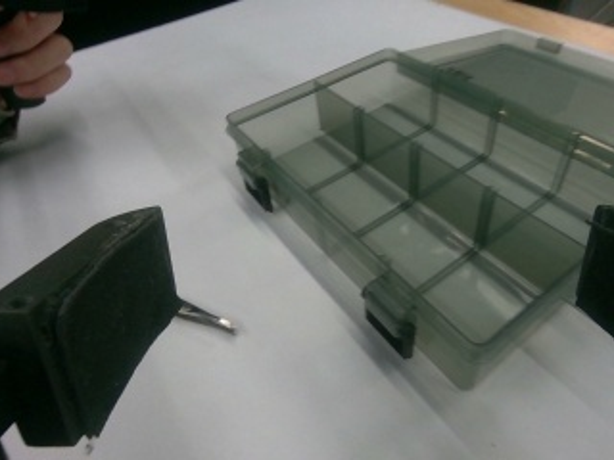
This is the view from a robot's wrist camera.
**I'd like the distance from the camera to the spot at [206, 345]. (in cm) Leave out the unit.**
19.5

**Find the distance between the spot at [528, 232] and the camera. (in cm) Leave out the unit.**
17.1

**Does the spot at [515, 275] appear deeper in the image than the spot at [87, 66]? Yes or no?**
no

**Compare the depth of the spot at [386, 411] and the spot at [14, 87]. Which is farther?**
spot at [14, 87]

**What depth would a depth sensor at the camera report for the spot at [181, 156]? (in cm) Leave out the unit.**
30.9

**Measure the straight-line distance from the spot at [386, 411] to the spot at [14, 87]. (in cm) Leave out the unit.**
30.6

